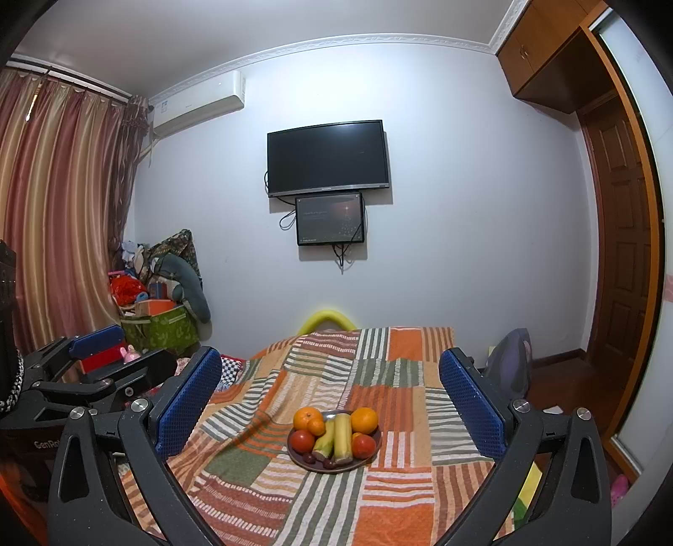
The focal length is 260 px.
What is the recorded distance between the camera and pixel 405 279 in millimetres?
1521

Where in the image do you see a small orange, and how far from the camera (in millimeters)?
(316, 427), 450 millimeters

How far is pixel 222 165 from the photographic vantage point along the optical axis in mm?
1600

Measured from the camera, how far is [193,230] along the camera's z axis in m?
1.70

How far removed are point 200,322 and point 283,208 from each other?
41.44 inches

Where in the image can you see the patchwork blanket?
(400, 496)

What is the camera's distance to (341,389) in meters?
0.66

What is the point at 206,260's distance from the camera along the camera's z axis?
170.8 centimetres

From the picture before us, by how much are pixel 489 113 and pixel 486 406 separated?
1.98 m

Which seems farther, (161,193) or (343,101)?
(161,193)

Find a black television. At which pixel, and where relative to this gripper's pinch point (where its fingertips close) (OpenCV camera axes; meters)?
(328, 158), offset (0.001, -0.747, 1.292)

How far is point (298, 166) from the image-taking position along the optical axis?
4.771 ft

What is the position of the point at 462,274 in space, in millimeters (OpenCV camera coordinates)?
(832, -23, 1459)

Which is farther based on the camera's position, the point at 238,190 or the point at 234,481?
the point at 238,190

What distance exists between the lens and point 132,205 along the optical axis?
1.76 meters

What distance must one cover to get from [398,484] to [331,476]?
119 mm

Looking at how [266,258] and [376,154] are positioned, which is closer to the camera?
[376,154]

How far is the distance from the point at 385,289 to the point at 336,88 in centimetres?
138.0

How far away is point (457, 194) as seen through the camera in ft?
4.58

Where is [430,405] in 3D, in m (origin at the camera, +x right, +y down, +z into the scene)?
(0.254, 0.316, 0.558)
